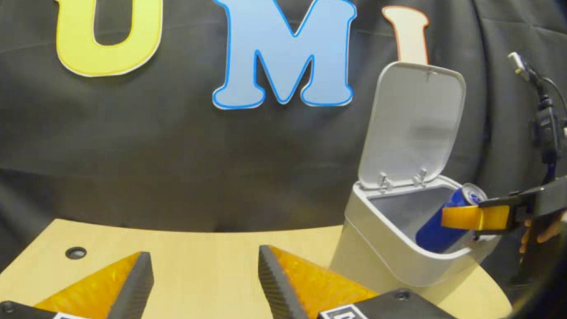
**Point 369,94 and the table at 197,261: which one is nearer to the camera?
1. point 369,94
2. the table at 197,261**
2. the table at 197,261

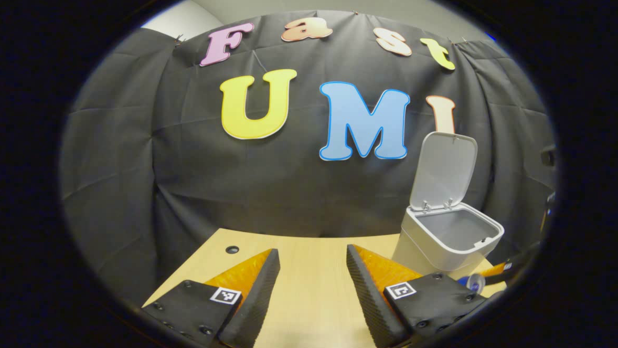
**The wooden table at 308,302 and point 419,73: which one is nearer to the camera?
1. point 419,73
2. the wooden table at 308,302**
2. the wooden table at 308,302

